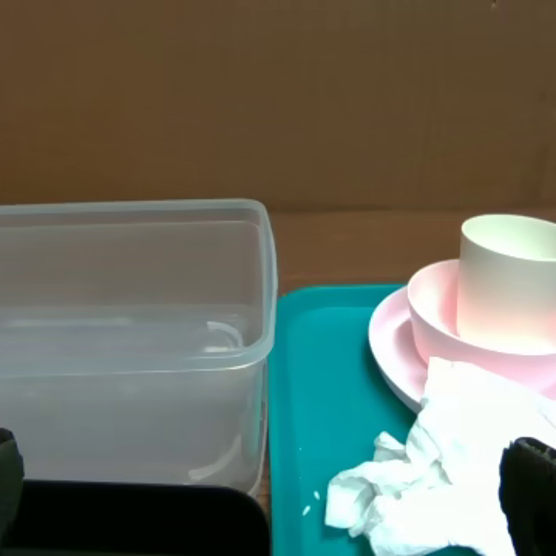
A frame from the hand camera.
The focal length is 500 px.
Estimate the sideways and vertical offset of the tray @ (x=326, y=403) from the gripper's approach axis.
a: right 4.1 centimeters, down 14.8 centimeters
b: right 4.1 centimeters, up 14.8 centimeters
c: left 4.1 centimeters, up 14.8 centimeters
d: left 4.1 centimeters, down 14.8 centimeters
a

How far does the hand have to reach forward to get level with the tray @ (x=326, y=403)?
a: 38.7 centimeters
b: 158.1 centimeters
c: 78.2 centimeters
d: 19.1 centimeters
d

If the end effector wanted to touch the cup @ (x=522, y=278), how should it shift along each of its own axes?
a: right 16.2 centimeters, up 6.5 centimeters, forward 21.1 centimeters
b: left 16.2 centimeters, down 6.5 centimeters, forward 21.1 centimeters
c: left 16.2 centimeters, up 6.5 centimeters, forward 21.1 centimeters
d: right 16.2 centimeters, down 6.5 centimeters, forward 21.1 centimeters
d

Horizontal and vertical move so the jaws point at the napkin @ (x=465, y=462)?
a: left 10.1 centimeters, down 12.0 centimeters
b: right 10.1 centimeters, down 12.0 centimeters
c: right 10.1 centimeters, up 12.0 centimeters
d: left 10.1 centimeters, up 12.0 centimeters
b

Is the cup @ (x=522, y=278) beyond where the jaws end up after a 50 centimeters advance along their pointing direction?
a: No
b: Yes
a

